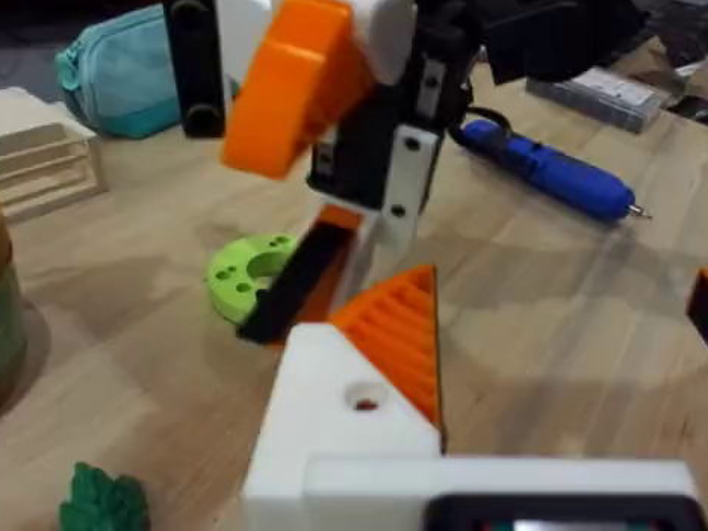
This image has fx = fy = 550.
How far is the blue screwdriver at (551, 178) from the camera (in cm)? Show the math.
Real size ≈ 4.3 cm
Endpoints: (544, 193), (563, 155)
Size in the image = √((563 - 544)² + (193 - 155)²) = 42 px
Distance from the camera = focal length × real size / size in the image = 550 × 4.3 / 42 = 56.3 cm
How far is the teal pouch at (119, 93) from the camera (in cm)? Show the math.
Real size ≈ 10.3 cm
Endpoints: (106, 21), (127, 136)
Size in the image = √((127 - 106)² + (136 - 21)²) = 117 px
Distance from the camera = focal length × real size / size in the image = 550 × 10.3 / 117 = 48.4 cm
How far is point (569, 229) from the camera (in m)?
0.546
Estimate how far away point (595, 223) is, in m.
0.563
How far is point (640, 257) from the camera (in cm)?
52.6
